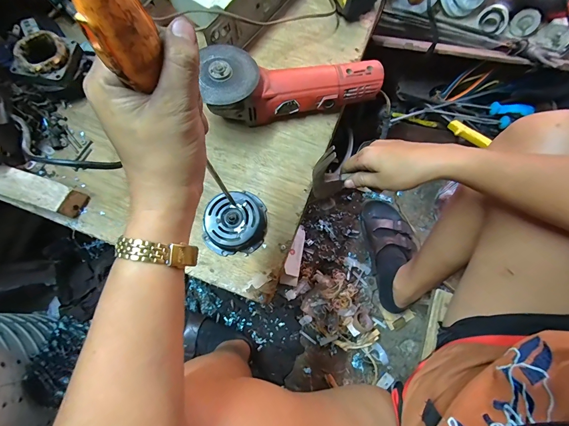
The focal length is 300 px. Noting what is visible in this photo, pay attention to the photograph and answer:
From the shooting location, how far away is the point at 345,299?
2.207ft

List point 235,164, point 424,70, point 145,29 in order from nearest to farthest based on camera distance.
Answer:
point 145,29 < point 235,164 < point 424,70

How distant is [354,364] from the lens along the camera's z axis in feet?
2.203

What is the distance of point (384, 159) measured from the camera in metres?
0.362

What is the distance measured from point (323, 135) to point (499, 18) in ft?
1.713

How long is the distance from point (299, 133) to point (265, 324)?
0.438 meters

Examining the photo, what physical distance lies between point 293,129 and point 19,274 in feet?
2.184

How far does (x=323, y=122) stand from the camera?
1.551 feet

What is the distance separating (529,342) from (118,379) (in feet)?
1.034

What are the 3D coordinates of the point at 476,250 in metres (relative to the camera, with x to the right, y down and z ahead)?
(0.288, 0.056, 0.451)

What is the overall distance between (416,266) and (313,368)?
328mm

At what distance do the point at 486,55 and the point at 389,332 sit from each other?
623 millimetres

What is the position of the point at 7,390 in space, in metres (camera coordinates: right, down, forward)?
(-0.398, 0.256, 0.433)

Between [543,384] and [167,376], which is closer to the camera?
[167,376]

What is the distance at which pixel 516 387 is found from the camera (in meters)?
0.241

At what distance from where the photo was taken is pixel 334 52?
508mm

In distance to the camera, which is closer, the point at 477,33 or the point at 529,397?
the point at 529,397

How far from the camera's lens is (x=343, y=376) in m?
0.669

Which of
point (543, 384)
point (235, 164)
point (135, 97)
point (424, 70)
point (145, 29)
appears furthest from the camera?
point (424, 70)

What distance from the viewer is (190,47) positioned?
0.534 feet

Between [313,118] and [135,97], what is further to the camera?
[313,118]

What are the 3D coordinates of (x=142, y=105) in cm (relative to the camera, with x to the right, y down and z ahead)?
(-7.9, -6.0, 16.8)

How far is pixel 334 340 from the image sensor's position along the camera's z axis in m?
0.680
